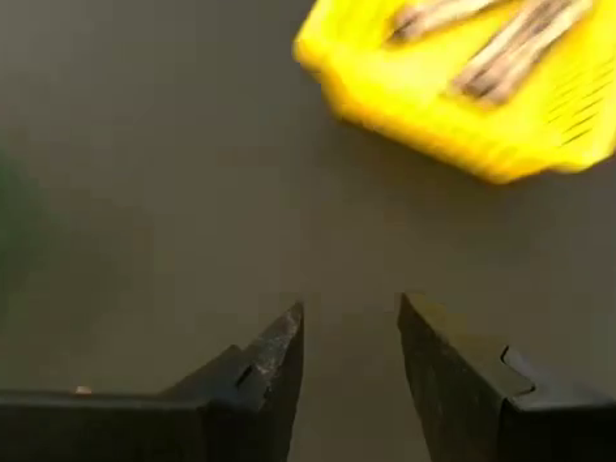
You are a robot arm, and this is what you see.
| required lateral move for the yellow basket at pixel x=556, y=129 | right |
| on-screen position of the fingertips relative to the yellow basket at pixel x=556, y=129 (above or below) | below |
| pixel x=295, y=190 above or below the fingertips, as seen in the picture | above |
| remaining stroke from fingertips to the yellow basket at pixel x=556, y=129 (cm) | 7.6 |
